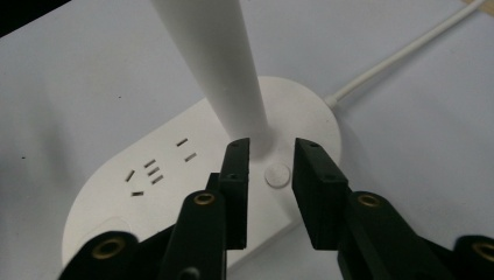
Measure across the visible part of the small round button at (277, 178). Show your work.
Physical span ≈ 1.4 cm
Edge pixels: (277, 162), (277, 188)
Apparent span = 188 - 162 = 26 px
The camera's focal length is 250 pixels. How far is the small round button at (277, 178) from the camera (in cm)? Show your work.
Depth = focal length * physical span / apparent span = 250 * 1.4 / 26 = 13.5 cm
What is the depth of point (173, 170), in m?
0.156
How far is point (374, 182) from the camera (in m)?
0.161
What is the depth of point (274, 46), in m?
0.226
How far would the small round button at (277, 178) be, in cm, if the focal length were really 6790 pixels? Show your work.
Depth = focal length * physical span / apparent span = 6790 * 1.4 / 26 = 365.6 cm
